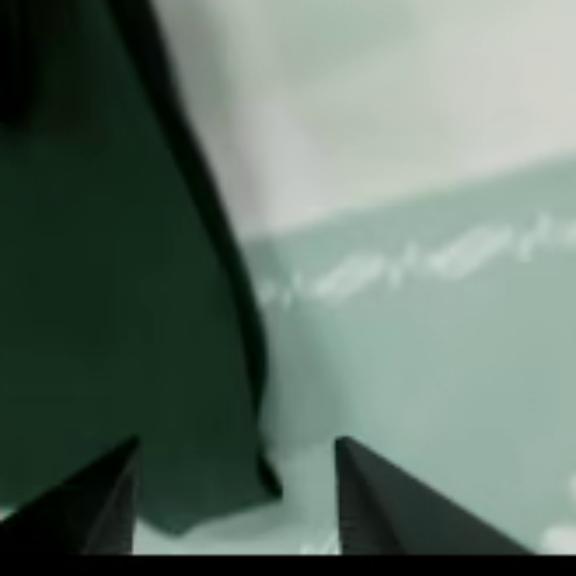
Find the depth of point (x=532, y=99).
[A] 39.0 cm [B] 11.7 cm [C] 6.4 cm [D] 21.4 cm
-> D
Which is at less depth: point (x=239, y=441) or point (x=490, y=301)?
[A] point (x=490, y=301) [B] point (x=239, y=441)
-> A
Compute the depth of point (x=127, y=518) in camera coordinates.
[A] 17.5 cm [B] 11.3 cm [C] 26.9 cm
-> A
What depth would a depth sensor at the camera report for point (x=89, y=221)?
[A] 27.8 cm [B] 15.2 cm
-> A
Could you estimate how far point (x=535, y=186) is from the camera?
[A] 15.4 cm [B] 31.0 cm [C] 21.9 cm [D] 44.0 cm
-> C
